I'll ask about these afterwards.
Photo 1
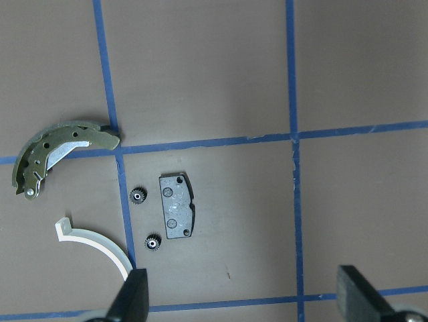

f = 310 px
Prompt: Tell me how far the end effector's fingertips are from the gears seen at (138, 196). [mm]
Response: 291

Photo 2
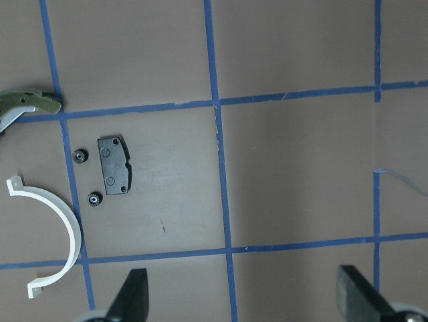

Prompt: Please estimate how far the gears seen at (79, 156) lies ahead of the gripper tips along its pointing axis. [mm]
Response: 326

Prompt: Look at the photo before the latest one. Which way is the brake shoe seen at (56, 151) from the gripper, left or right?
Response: left

